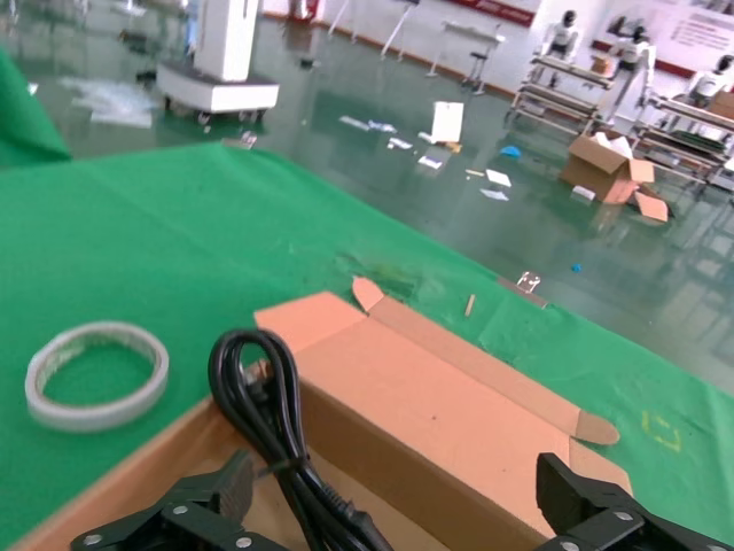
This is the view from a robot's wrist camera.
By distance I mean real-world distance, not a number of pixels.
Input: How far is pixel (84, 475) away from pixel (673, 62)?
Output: 7.21 m.
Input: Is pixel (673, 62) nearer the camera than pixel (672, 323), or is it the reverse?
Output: Pixel (672, 323).
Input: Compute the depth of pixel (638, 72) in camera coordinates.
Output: 5.75 m.
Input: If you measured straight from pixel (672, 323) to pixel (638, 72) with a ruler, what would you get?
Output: 4.69 m.
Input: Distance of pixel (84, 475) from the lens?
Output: 0.27 m.
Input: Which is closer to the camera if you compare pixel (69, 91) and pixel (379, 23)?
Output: Pixel (69, 91).
